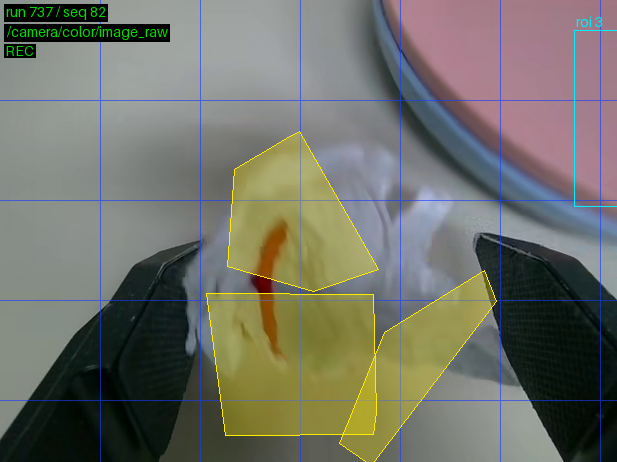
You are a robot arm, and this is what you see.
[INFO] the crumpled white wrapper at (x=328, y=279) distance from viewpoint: 7.9 centimetres
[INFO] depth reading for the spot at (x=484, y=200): 12.6 centimetres
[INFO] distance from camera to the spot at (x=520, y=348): 7.9 centimetres
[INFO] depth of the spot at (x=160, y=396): 6.7 centimetres
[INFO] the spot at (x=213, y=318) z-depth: 7.7 centimetres
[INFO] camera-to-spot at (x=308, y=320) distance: 7.8 centimetres
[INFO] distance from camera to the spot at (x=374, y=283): 8.2 centimetres
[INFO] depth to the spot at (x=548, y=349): 7.0 centimetres
